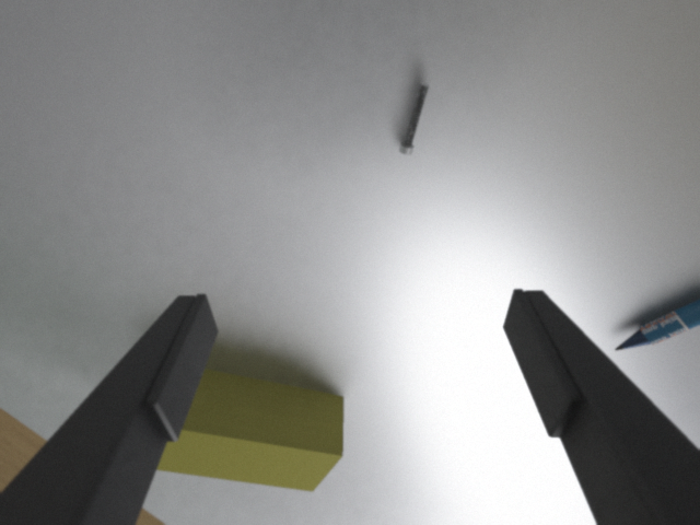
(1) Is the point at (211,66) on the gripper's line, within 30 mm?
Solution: No.
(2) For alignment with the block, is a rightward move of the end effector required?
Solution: No.
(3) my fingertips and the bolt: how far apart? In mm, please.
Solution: 65
